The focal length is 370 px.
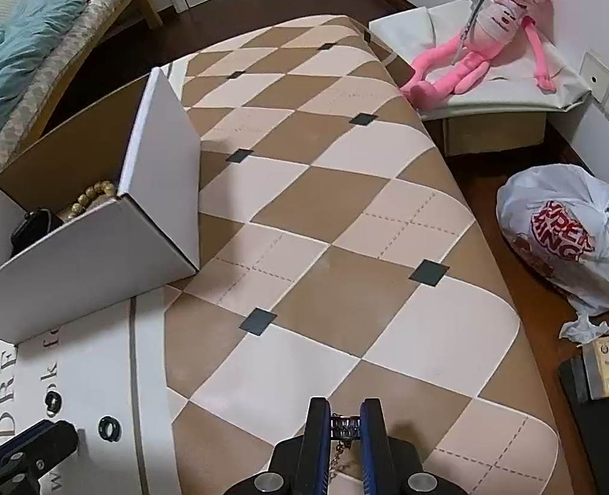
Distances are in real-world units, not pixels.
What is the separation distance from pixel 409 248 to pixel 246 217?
9.2 cm

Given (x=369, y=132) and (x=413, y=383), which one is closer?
(x=413, y=383)

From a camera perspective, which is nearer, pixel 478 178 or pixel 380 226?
pixel 380 226

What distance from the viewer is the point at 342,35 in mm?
311

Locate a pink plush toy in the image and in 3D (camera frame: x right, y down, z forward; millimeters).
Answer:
(480, 44), at (334, -433, 617)

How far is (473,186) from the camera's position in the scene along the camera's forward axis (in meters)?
0.71

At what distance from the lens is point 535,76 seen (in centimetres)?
56.3

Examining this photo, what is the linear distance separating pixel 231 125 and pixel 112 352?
17.5cm

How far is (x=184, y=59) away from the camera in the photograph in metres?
0.37

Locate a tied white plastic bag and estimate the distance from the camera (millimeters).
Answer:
(570,237), 430 millimeters

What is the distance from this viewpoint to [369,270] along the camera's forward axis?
0.17 metres

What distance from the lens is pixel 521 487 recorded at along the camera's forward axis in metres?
0.10

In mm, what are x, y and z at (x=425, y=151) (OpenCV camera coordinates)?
(69, -59, 207)

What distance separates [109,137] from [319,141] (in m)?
0.15

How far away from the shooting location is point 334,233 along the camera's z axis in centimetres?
19.0

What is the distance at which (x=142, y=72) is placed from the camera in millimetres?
1479

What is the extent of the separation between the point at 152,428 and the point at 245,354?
62mm

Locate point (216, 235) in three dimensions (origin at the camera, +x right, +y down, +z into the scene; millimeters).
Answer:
(-50, -8, 210)

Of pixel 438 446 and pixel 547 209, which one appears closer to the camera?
pixel 438 446

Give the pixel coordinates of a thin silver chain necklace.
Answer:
(344, 436)
